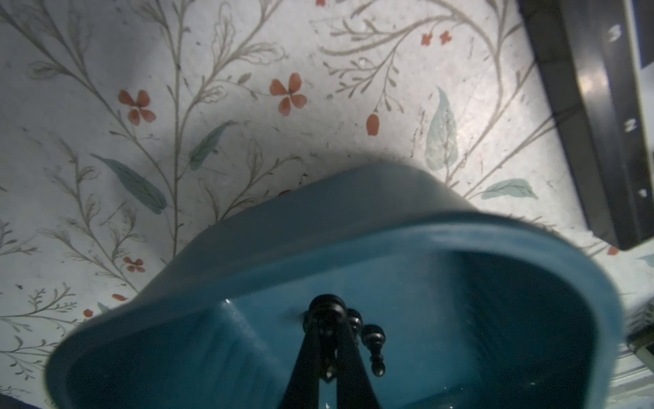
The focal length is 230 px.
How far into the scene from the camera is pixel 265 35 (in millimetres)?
82

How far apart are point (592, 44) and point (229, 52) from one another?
0.382 ft

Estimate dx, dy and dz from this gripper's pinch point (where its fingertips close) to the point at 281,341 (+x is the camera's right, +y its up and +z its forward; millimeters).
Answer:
(-31, -38, 66)

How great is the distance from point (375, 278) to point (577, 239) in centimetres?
10.7

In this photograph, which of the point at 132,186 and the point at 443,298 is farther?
the point at 443,298

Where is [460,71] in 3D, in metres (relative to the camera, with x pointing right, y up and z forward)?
(0.050, 0.047, 0.086)

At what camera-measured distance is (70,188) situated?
0.110 meters

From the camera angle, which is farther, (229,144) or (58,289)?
(58,289)

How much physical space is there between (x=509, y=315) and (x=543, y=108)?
78 millimetres

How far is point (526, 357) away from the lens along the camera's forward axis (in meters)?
0.092

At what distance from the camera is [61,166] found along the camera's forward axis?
105 millimetres

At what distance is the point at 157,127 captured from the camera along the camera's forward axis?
97mm

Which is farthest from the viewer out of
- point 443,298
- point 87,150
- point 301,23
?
point 443,298

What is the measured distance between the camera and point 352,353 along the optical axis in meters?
0.075

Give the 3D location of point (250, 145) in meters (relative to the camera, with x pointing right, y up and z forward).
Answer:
(-0.033, 0.024, 0.100)

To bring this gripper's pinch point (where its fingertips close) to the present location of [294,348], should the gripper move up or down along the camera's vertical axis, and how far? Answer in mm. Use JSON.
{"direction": "down", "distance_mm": 45}

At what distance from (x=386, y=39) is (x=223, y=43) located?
59 mm

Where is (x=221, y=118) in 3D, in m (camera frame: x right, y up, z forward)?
(-0.044, 0.034, 0.095)

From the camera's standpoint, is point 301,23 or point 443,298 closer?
point 301,23

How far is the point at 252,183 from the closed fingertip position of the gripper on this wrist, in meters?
0.071

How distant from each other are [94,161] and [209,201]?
0.170 ft

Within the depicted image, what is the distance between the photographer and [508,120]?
9.3 cm

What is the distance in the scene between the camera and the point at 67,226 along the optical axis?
0.121 meters

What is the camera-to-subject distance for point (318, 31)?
8.1cm

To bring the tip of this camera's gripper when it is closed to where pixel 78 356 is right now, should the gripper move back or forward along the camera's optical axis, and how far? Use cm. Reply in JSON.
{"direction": "back", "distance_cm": 3.2}

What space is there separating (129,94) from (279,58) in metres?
0.062

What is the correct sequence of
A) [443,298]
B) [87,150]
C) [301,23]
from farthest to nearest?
[443,298], [87,150], [301,23]
